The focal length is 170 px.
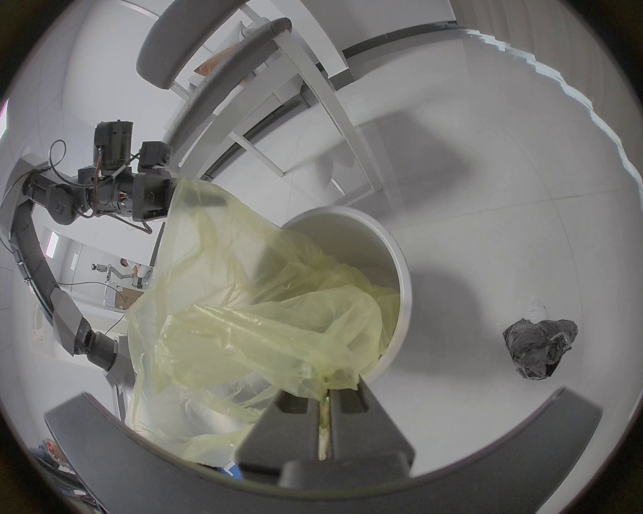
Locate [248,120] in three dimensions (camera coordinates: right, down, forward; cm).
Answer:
(-48.8, -93.5, 94.0)

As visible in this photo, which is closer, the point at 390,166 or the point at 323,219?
the point at 323,219

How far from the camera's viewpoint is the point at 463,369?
0.24m

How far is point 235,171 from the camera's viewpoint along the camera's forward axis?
1170 mm

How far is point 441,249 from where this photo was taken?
332mm

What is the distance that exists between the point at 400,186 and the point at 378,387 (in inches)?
19.66

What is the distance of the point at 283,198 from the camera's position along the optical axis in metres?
0.69

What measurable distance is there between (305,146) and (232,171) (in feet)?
2.64

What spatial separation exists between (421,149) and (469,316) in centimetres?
46.2

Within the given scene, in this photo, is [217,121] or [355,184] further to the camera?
[355,184]

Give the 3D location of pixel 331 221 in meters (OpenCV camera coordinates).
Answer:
(0.014, -0.049, 0.231)

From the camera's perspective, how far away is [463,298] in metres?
0.28

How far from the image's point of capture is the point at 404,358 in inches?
12.08

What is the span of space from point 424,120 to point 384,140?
16.4 centimetres

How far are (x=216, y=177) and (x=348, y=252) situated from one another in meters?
1.74

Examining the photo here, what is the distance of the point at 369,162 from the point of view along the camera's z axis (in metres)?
0.37

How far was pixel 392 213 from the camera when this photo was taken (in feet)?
1.38

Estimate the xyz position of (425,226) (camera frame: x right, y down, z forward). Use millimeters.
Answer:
(244, -73, 364)

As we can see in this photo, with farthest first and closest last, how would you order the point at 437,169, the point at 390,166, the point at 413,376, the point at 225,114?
the point at 390,166 → the point at 437,169 → the point at 413,376 → the point at 225,114

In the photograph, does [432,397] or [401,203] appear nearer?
[432,397]

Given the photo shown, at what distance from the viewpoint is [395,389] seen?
0.29 meters

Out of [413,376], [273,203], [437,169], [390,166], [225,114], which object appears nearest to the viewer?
[225,114]

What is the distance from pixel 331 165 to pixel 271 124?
97.8 centimetres
